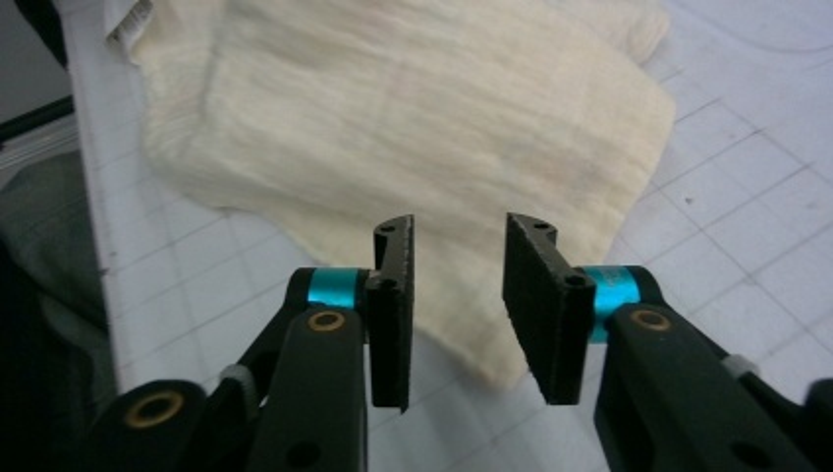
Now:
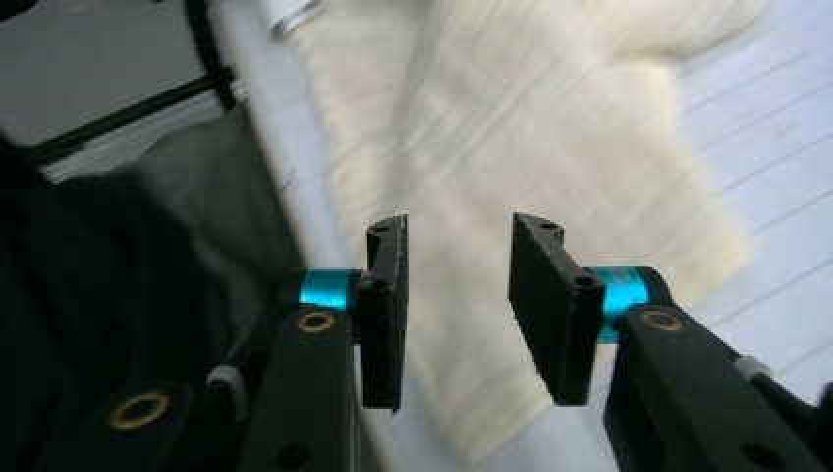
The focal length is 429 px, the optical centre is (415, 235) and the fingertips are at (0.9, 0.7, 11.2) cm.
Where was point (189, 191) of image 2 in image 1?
[45, 241]
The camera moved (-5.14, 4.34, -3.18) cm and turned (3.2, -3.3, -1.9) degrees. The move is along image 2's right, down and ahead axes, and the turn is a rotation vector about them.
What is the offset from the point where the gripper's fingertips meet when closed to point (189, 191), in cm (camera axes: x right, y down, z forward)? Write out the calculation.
Same point in image 1: (45, 241)
Lens distortion: small
Corrected for the turn = (45, 241) rotated by (-3.2, 3.3, 1.9) degrees = (85, 253)
Parallax in x = 85 - 189 = -104 px
Pixels from centre = 85 - 415 = -330 px
Depth = (focal length × move right - pixels from centre × move ahead) / parallax = (429 × (-5.14) - (-330) × (-3.18)) / (-104) = (-2205.06 - 1049.4) / (-104) = -3254.46 / (-104) = 31.3 cm
Right of the camera = (x - centre x) × depth / focal length = (189 - 415) × 31.3 / 429 = -16.5 cm
Down from the camera = (y - centre y) × depth / focal length = (191 - 235) × 31.3 / 429 = -3.2 cm
From the fingertips = (right, down, depth) - fingertips = (-16.5, -3.2, 31.3) - (0.9, 0.7, 11.2) = (-17.4, -3.9, 20.1) cm
Between the fingers? no
